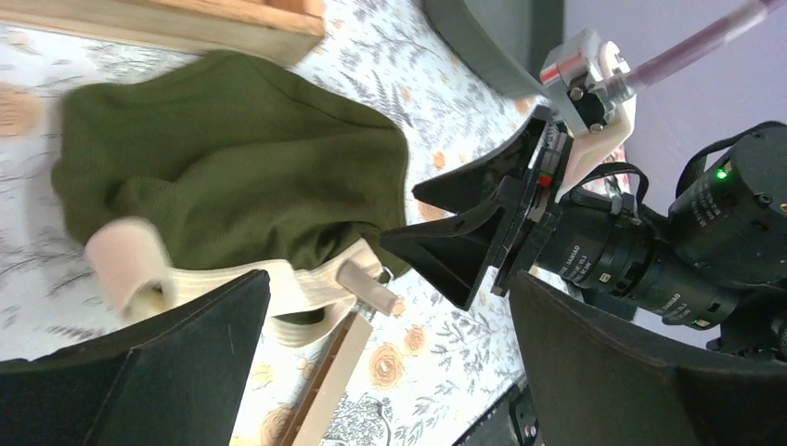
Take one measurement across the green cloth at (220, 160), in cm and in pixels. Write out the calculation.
Real size ≈ 24.7 cm
Endpoints: (61, 155), (406, 166)
Size in the image = √((406 - 61)² + (166 - 155)²) = 345 px
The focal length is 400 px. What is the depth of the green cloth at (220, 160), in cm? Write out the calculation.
Distance from the camera = focal length · real size / size in the image = 400 · 24.7 / 345 = 28.6 cm
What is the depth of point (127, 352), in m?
0.075
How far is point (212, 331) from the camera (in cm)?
10.4
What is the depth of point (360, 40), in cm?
39.4
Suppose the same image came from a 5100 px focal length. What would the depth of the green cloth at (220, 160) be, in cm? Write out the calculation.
Distance from the camera = focal length · real size / size in the image = 5100 · 24.7 / 345 = 365.1 cm
